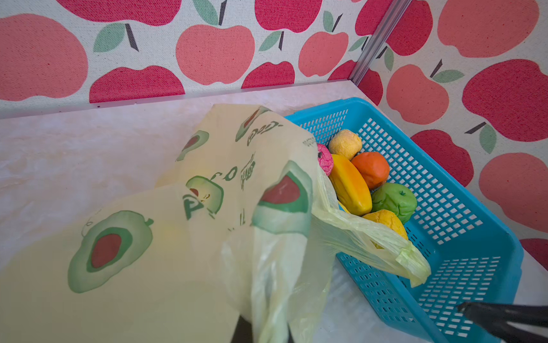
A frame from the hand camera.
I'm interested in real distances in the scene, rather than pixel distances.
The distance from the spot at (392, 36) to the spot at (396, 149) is 44.4cm.
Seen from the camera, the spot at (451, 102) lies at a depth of 60.5cm.
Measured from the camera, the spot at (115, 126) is 37.1cm away.
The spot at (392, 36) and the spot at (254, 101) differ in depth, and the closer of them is the spot at (254, 101).
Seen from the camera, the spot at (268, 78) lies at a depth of 60.6cm.
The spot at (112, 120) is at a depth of 37.7cm.
